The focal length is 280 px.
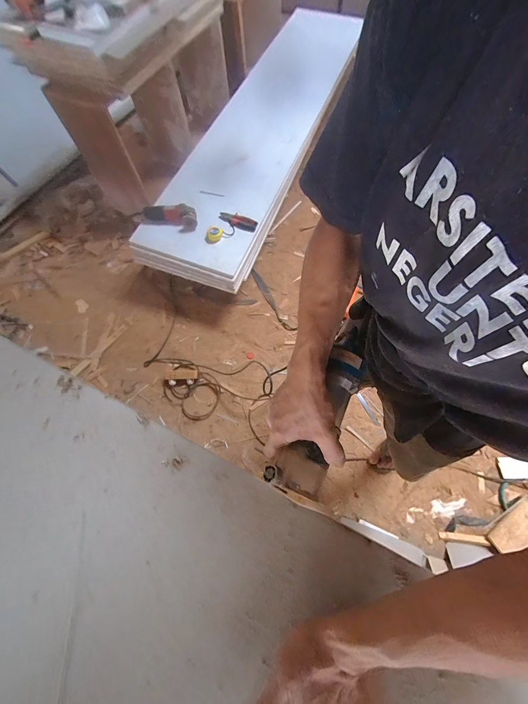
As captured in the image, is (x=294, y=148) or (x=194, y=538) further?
(x=294, y=148)

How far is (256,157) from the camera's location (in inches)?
61.18

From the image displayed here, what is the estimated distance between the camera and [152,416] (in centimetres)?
130.3

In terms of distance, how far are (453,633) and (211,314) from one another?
1403 mm

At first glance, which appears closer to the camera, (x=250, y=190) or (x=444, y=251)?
(x=444, y=251)

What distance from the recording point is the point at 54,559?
36.0cm

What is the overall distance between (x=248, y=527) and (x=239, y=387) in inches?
37.56

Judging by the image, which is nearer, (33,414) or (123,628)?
(123,628)

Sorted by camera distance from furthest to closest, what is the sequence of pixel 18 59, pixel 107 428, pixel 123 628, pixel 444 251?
1. pixel 18 59
2. pixel 107 428
3. pixel 123 628
4. pixel 444 251

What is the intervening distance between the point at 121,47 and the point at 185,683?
1.875 m

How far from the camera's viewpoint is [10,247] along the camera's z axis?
1.747 meters

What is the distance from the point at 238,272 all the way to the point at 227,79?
1784mm

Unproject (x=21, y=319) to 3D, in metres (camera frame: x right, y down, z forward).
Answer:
(-1.319, -0.176, 1.505)

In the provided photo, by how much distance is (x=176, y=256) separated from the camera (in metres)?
1.294

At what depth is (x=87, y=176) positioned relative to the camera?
189.5 centimetres

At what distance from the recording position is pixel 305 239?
1.690 meters

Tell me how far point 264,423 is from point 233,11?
101.11 inches

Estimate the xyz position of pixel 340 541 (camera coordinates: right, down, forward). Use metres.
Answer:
(0.099, 0.246, 0.359)

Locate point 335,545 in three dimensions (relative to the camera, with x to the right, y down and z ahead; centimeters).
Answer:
(9.2, 24.9, 35.7)

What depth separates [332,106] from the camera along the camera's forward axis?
188.3 cm

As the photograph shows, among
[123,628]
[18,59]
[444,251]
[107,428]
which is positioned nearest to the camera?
[444,251]

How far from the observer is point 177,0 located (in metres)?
1.284

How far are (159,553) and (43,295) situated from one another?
179.8 cm
